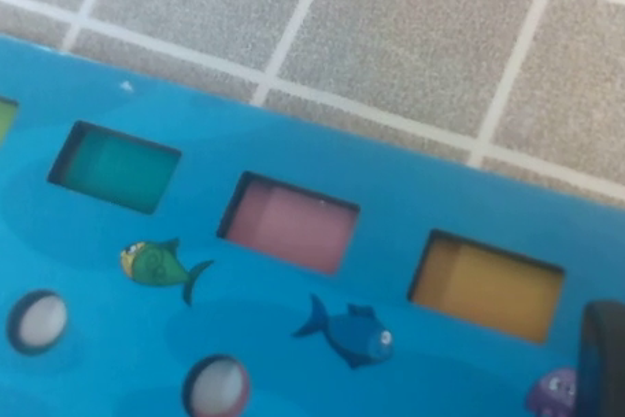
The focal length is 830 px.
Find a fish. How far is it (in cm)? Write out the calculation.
Location: (354, 332)
Opposite edges: (311, 314), (391, 351)
Size in pixels = √((391 - 311)² + (351 - 314)²) = 88 px
Real size ≈ 1.6 cm
Distance from the camera = focal length · real size / size in pixels = 830 · 1.6 / 88 = 15.1 cm
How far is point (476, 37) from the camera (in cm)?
16.9
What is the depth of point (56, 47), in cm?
18.6
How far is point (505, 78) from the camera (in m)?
0.17
